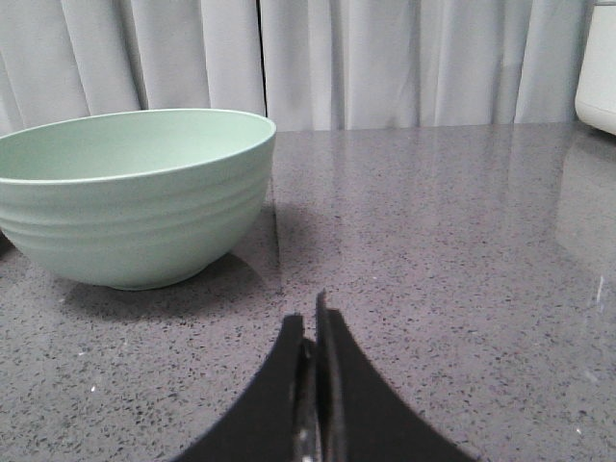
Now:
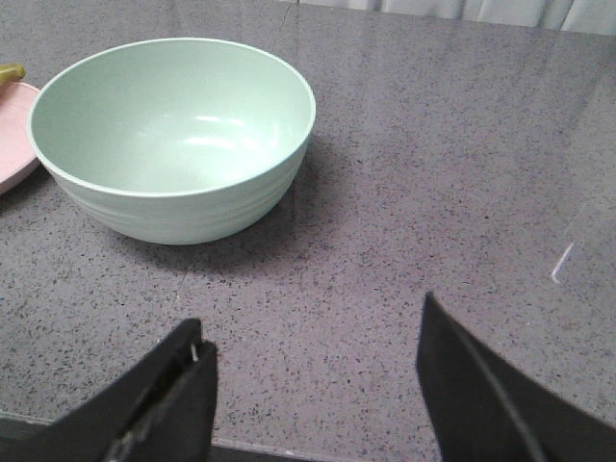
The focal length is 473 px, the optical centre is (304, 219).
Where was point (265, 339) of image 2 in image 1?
[235, 372]
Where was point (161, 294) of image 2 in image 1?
[104, 343]
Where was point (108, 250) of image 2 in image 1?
[46, 311]
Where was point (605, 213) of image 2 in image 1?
[612, 226]
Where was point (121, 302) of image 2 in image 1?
[53, 356]
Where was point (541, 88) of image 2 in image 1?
[508, 155]
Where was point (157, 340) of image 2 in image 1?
[92, 388]
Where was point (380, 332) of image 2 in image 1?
[383, 349]
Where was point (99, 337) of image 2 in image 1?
[16, 393]
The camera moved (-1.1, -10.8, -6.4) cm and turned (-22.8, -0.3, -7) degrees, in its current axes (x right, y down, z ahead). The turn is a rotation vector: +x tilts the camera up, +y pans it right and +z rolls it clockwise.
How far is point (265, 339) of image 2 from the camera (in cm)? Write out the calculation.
Match in image 1: (235, 372)
Lens distortion: small
Corrected for the turn = (235, 372) rotated by (22.8, 0.3, 7) degrees = (234, 170)
Disparity in y = 170 − 339 = -169 px
Pixels from centre = 170 − 219 = -49 px
Depth = (focal length × move down − pixels from centre × move ahead) / disparity = (473 × (-10.8) − (-49) × (-6.4)) / (-169) = (-5108.4 − 313.6) / (-169) = -5422 / (-169) = 32.1 cm
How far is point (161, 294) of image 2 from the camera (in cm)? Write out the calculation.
Match in image 1: (104, 343)
Lens distortion: small
Corrected for the turn = (104, 343) rotated by (22.8, 0.3, 7) degrees = (108, 127)
Disparity in y = 127 − 294 = -167 px
Pixels from centre = 127 − 219 = -92 px
Depth = (focal length × move down − pixels from centre × move ahead) / disparity = (473 × (-10.8) − (-92) × (-6.4)) / (-167) = (-5108.4 − 588.8) / (-167) = -5697.2 / (-167) = 34.1 cm
